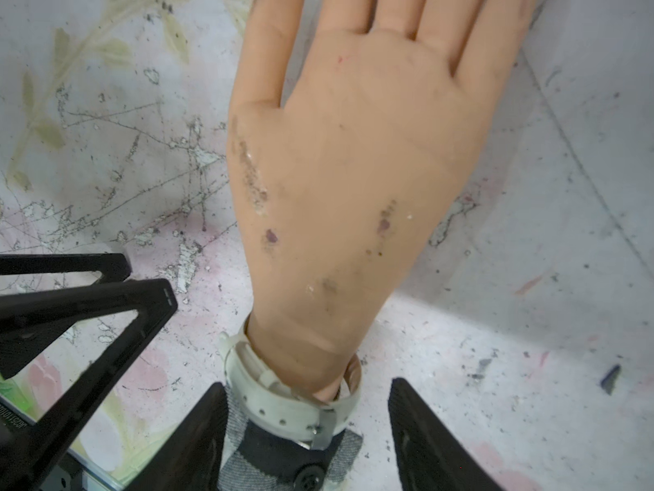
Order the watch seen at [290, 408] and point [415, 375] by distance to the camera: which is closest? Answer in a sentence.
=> Of the watch seen at [290, 408] and point [415, 375], the camera is closer to the watch seen at [290, 408].
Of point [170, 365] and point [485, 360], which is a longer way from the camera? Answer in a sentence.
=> For point [170, 365] versus point [485, 360], the deeper object is point [170, 365].
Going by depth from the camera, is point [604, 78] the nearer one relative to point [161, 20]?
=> yes
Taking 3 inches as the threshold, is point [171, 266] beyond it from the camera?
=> yes
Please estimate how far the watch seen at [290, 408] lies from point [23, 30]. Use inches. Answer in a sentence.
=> The distance from the watch seen at [290, 408] to point [23, 30] is 10.2 inches.
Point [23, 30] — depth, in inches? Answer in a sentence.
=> In camera coordinates, point [23, 30] has a depth of 6.1 inches.
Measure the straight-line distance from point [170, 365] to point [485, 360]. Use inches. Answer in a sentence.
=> The direct distance between point [170, 365] and point [485, 360] works out to 7.6 inches.
